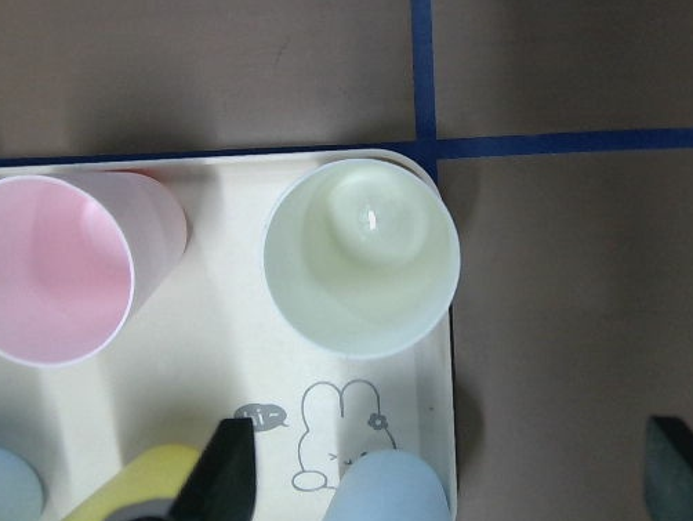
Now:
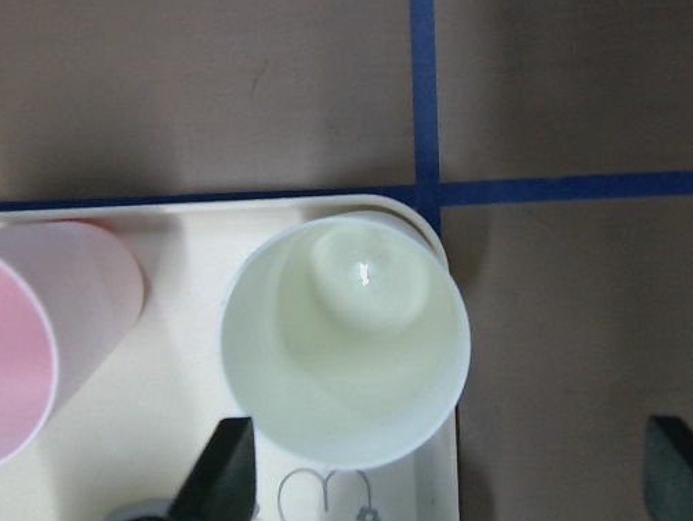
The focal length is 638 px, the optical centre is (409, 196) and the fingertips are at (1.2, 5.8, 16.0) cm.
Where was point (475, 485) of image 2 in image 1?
[468, 397]
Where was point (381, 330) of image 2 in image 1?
[387, 263]
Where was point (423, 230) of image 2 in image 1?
[422, 178]
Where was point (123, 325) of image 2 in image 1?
[173, 258]
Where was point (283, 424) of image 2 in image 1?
[311, 327]
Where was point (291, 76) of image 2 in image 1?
[310, 50]
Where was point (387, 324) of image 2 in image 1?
[392, 257]
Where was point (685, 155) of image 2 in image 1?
[666, 115]
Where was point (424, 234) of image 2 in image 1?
[423, 181]
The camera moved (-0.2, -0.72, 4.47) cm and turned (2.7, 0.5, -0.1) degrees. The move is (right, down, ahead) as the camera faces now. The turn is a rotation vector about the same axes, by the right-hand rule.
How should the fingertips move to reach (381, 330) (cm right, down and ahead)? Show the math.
Same point in image 1: (387, 263)
Lens distortion: small
Corrected for the turn = (387, 263) rotated by (-2.7, -0.5, 0.1) degrees = (381, 294)
Disparity in y = 294 − 330 = -36 px
Pixels from centre = 294 − 196 = 98 px
Depth = (focal length × move down − pixels from centre × move ahead) ÷ disparity = (638 × (-0.72) − 98 × 4.47) ÷ (-36) = (-459.36 − 438.06) ÷ (-36) = -897.42 ÷ (-36) = 24.9 cm
Right of the camera = (x − centre x) × depth ÷ focal length = (381 − 409) × 24.9 ÷ 638 = -1.1 cm
Down from the camera = (y − centre y) × depth ÷ focal length = (330 − 196) × 24.9 ÷ 638 = 5.2 cm
From the fingertips = (right, down, depth) − fingertips = (-1.1, 5.2, 24.9) − (1.2, 5.8, 16.0) = (-2.3, -0.6, 8.9) cm
If I closed now, would that point be between the fingertips? no
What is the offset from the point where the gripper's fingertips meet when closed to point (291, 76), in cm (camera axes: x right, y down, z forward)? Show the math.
Same point in image 1: (310, 50)
Lens distortion: small, but the point shifts too little to triangulate reliably
Estimated depth ≈ 24.7 cm
Right of the camera = (x − centre x) × depth ÷ focal length = (291 − 409) × 24.7 ÷ 638 = -4.6 cm
Down from the camera = (y − centre y) × depth ÷ focal length = (76 − 196) × 24.7 ÷ 638 = -4.6 cm
From the fingertips = (right, down, depth) − fingertips = (-4.6, -4.6, 24.7) − (1.2, 5.8, 16.0) = (-5.8, -10.4, 8.7) cm
If I closed now, would that point be between the fingertips? no
